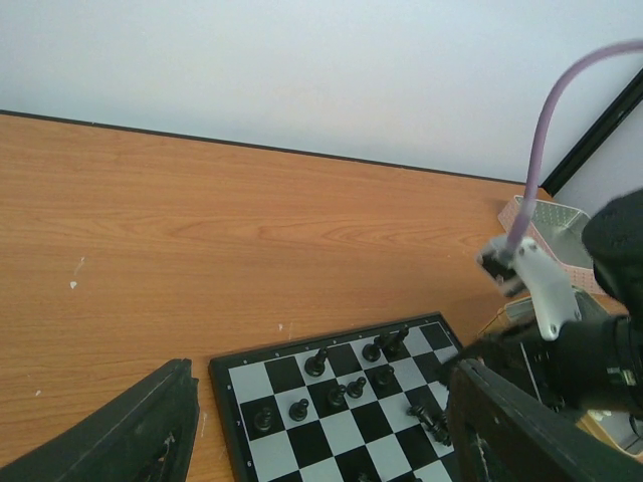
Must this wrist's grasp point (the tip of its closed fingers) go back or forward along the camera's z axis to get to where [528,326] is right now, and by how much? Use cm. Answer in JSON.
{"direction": "forward", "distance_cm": 17.2}

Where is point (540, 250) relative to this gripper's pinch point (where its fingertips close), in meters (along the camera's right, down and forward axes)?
(0.161, -0.029, 0.191)

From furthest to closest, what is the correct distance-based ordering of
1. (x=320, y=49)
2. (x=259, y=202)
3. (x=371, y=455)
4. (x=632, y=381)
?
(x=320, y=49)
(x=259, y=202)
(x=371, y=455)
(x=632, y=381)

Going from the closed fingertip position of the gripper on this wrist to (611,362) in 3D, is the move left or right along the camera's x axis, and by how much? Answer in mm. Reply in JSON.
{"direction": "right", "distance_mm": 166}

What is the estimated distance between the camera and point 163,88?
1.916ft

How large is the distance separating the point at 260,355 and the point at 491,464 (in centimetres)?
30.8

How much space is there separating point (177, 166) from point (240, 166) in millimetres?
92

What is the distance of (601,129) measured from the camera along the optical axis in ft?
2.715

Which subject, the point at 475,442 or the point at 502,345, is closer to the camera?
the point at 475,442

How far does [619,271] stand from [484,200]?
0.620 meters

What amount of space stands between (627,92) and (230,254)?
85.2 cm

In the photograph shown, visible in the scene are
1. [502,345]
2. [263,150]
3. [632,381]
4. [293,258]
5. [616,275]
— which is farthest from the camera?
[263,150]

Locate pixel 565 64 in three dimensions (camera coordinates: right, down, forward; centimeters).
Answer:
(45.2, -32.5, 71.1)

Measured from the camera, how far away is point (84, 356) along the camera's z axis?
332 mm

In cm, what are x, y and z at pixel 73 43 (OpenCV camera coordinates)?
(-32.3, -26.2, 51.3)

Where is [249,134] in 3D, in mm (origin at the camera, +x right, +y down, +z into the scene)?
(-118, -186, 674)

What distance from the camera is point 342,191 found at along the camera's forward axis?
634 mm

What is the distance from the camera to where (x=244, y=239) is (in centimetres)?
49.1

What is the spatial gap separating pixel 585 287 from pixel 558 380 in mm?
462

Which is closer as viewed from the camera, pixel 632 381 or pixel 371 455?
pixel 632 381

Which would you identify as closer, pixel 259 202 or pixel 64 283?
pixel 64 283

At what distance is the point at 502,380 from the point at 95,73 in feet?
2.105

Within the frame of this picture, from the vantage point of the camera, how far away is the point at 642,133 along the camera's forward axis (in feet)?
2.547

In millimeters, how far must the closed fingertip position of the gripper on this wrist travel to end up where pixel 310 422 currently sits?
269

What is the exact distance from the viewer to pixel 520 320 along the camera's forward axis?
284 millimetres

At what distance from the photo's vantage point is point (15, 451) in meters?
0.274

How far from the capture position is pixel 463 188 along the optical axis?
774 millimetres
